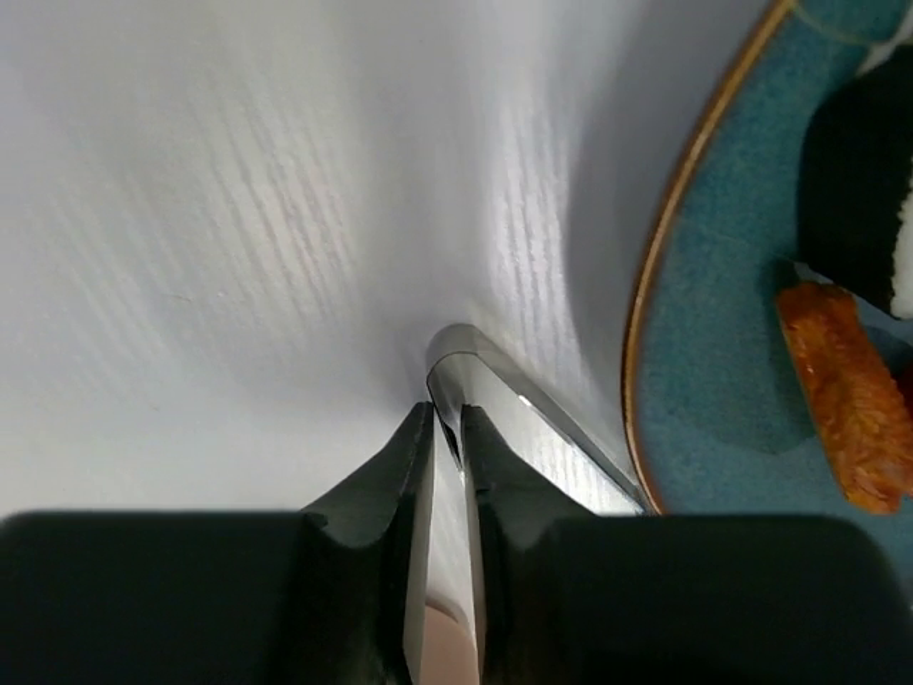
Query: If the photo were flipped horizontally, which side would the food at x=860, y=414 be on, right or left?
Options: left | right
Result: left
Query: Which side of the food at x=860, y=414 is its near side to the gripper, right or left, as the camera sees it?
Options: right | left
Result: left
